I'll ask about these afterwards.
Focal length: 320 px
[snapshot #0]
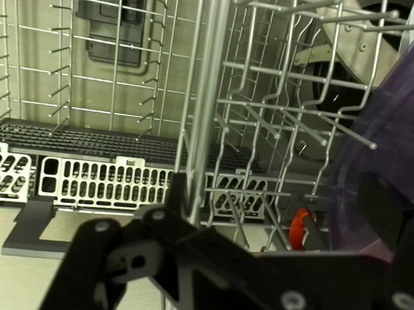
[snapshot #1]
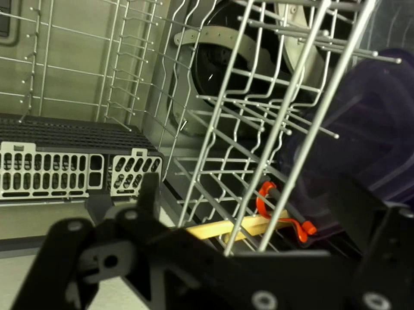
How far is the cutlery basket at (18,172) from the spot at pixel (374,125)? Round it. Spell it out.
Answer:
Forty-three centimetres.
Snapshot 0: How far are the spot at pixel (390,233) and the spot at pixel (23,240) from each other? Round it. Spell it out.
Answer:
Forty-one centimetres.
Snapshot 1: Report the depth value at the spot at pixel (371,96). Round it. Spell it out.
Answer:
Thirty-three centimetres.
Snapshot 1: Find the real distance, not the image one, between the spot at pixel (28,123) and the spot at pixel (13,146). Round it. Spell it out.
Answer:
Ten centimetres.
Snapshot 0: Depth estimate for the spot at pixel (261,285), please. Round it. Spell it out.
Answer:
Seven centimetres.
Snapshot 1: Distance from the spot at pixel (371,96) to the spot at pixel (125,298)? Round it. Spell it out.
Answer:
Thirty-two centimetres.
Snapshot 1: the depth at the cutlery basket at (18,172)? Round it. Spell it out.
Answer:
Forty-two centimetres.
